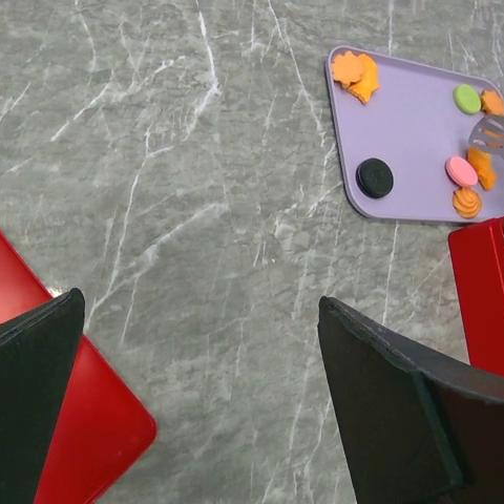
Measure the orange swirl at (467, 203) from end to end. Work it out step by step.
True size: about 3.9 cm
Opposite edges: (467, 187), (467, 217)
Size in the image = 217 - 187 = 30 px
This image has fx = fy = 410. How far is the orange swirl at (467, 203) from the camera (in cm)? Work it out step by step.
Depth = focal length * true size / size in the image = 410 * 3.9 / 30 = 53.3 cm
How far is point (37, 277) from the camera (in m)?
0.32
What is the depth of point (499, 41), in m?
0.65
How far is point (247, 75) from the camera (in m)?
0.45
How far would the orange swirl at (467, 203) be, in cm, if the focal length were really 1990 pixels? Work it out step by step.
Depth = focal length * true size / size in the image = 1990 * 3.9 / 30 = 258.7 cm
